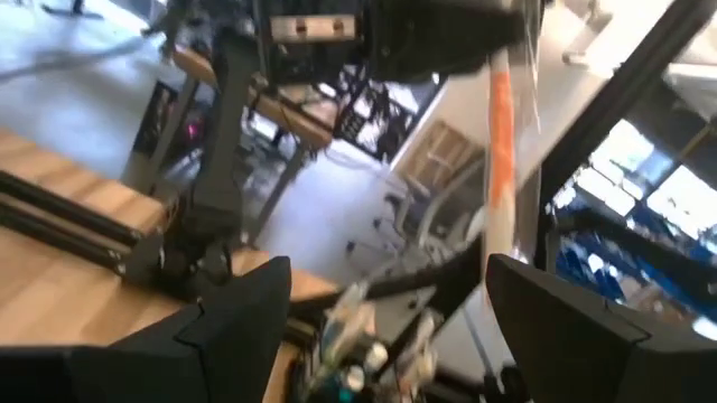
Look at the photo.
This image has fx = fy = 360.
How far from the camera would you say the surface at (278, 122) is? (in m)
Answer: Looks like 1.6 m.
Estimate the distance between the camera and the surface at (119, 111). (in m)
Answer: I'd say 2.5 m.
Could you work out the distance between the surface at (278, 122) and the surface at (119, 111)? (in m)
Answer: Straight line: 1.6 m.
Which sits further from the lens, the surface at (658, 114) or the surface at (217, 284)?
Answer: The surface at (658, 114).
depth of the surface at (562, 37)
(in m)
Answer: The depth is 3.7 m.
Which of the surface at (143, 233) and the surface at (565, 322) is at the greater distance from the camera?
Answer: The surface at (143, 233).
